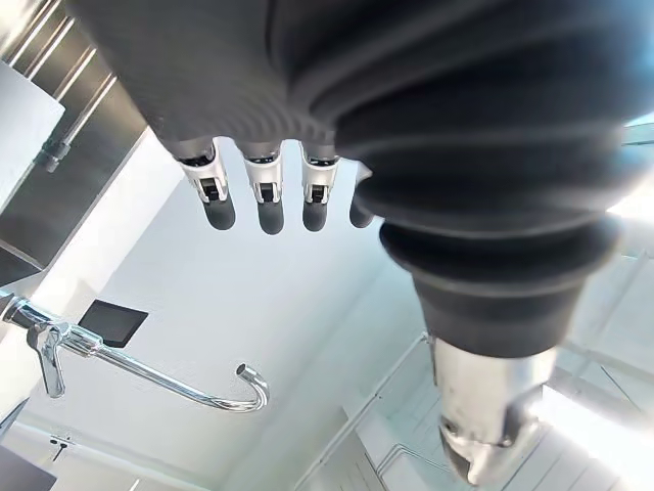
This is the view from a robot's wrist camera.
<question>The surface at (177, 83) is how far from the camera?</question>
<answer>0.073 m</answer>
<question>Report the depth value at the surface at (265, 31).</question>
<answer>0.058 m</answer>
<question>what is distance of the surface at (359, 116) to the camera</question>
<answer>0.063 m</answer>
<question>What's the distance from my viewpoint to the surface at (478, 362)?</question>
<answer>0.079 m</answer>
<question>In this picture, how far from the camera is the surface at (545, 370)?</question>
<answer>0.082 m</answer>
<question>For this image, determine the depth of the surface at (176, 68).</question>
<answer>0.069 m</answer>
